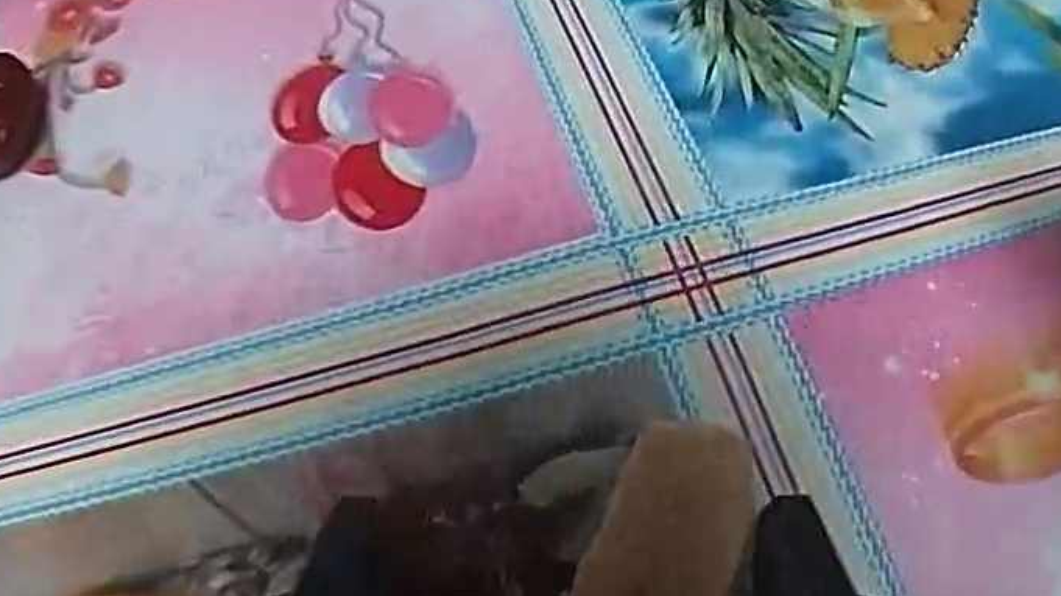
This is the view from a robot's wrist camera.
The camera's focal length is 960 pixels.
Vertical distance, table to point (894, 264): 0.0 cm
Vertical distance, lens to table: 13.3 cm
